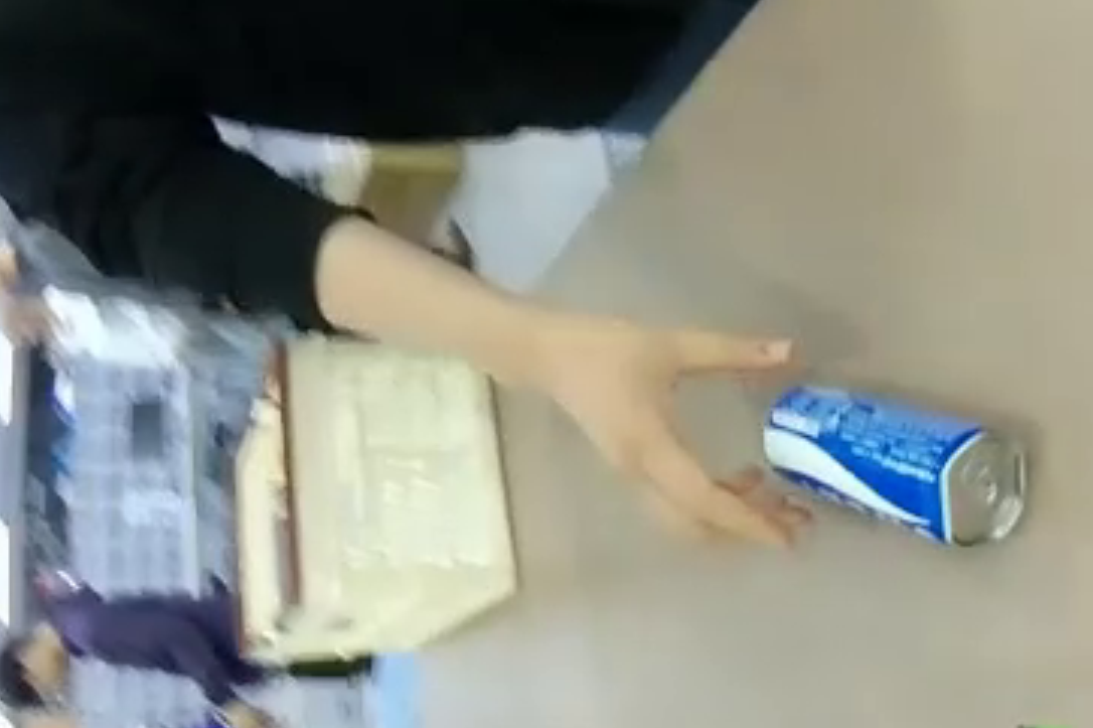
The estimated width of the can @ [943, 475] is 0.047 metres.
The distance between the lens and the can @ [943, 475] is 0.414 metres.
